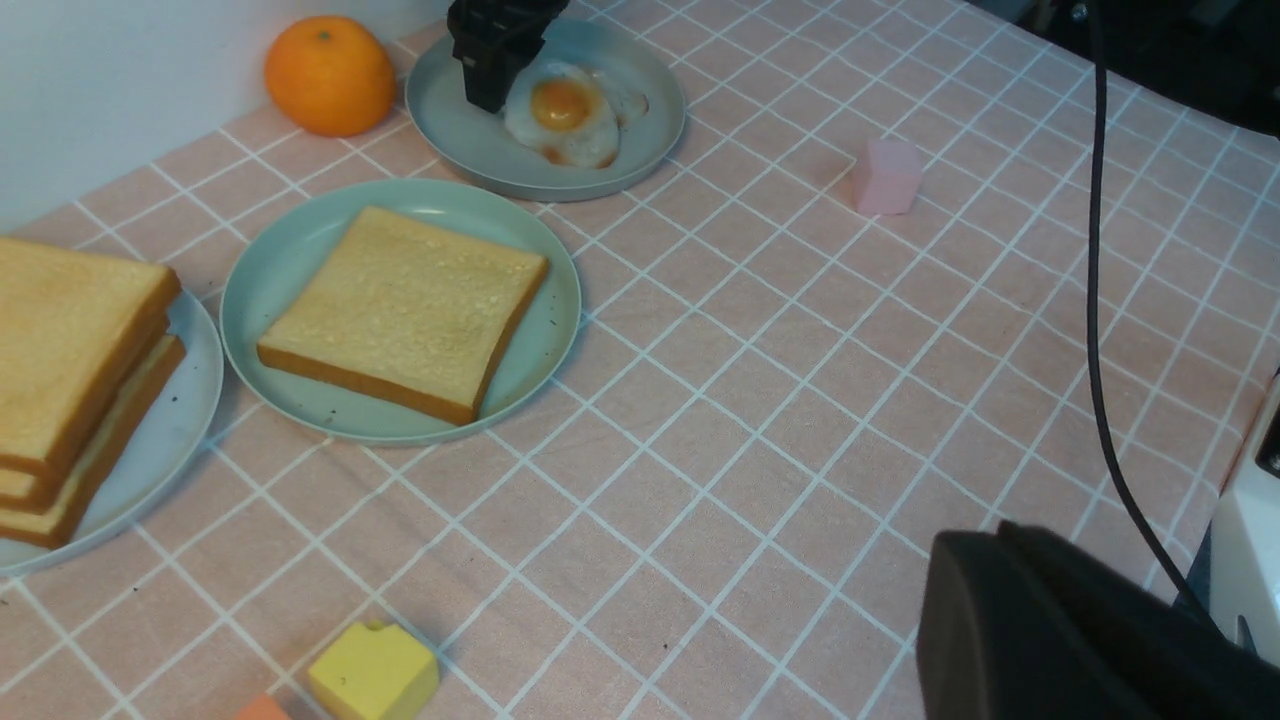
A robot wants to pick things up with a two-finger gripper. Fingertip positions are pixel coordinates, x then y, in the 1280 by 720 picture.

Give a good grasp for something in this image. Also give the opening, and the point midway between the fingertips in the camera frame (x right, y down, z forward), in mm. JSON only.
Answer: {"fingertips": [[839, 185], [922, 192]], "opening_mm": 57, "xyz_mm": [158, -123, 608]}

